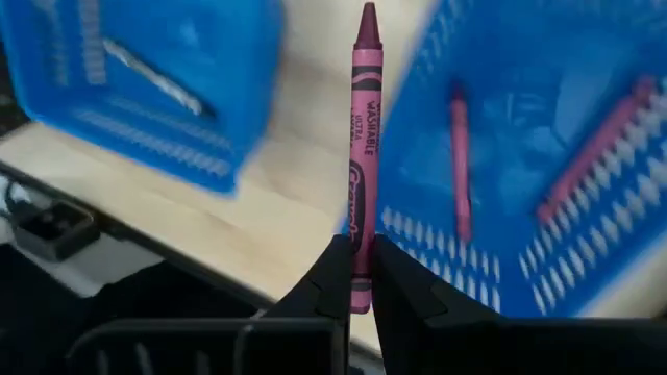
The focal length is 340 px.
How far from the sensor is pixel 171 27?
212 millimetres

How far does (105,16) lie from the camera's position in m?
0.223

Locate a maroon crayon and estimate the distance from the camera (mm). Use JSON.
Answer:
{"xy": [364, 156], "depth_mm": 94}

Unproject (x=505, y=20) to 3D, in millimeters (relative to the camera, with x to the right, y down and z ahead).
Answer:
(82, -80, 157)

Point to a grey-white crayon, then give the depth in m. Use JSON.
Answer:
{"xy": [151, 77], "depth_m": 0.226}

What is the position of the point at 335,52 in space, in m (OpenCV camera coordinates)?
(0.002, -0.077, 0.190)

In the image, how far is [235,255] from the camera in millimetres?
285

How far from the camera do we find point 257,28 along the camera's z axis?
0.177 metres

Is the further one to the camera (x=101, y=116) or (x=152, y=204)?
(x=152, y=204)

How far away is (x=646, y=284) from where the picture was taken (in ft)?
0.616

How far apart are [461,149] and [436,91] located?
1.35 inches

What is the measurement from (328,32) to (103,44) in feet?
0.529

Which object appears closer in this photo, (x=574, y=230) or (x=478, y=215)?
(x=574, y=230)

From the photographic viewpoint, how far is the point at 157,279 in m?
0.315

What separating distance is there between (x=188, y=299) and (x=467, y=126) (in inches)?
10.90

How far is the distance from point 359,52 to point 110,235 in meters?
0.328

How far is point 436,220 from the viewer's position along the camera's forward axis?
0.210 metres

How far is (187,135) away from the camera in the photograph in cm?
21.8

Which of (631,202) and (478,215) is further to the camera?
(478,215)
